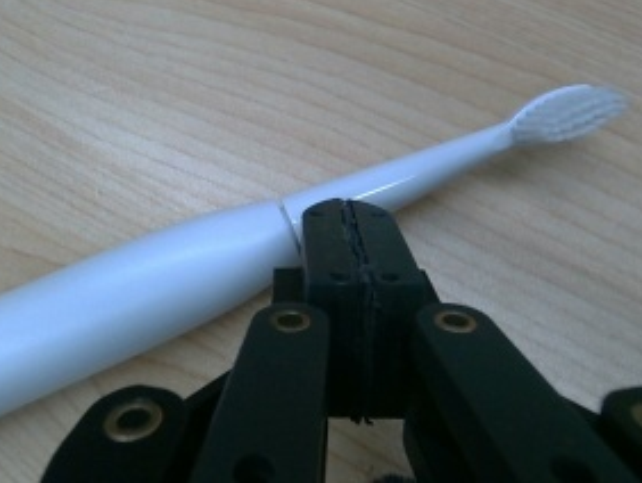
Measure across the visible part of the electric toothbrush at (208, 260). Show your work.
True span ≈ 2.1 cm
Edge pixels: (191, 220), (230, 308)
Span in pixels = √((230 − 191)² + (308 − 220)²) = 96 px
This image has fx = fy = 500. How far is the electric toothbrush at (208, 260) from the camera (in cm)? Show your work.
Distance = focal length × true span ÷ span in pixels = 500 × 2.1 ÷ 96 = 10.9 cm
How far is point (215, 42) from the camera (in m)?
0.151
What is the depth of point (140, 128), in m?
0.143
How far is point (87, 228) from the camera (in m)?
0.133
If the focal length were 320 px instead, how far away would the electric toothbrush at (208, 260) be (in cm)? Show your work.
Distance = focal length × true span ÷ span in pixels = 320 × 2.1 ÷ 96 = 7.0 cm
